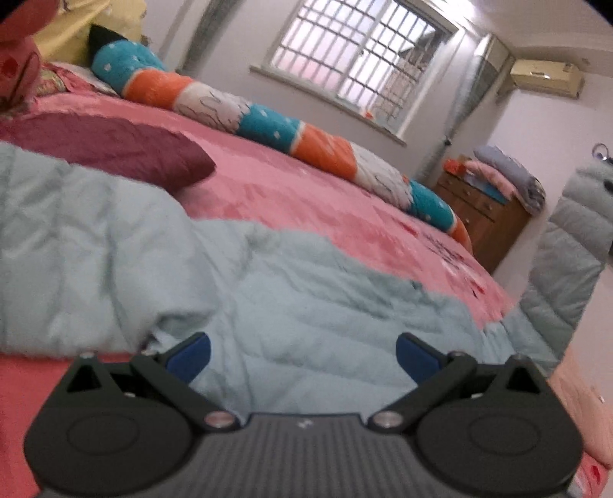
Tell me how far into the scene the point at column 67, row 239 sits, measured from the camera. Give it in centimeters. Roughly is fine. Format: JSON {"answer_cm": 14}
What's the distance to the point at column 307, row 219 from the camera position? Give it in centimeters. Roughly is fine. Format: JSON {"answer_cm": 48}
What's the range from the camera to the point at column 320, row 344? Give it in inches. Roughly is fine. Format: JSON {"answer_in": 8}
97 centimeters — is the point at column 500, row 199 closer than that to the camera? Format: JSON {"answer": false}
